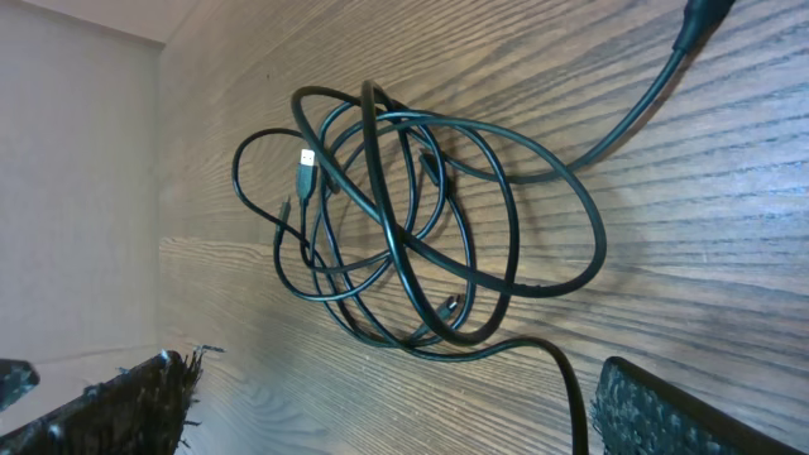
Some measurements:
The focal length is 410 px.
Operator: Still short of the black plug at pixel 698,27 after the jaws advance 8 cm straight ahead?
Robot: Yes.
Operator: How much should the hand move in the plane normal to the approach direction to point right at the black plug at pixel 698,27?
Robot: Right by 11.2 cm / up by 7.6 cm.
